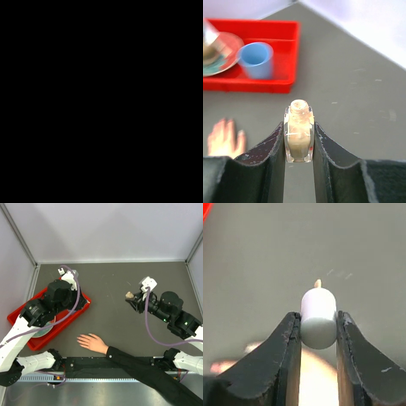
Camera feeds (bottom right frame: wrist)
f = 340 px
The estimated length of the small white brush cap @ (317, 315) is 28 mm.
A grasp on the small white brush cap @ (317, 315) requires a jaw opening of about 14 mm.
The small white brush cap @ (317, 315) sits 134 mm from the camera.
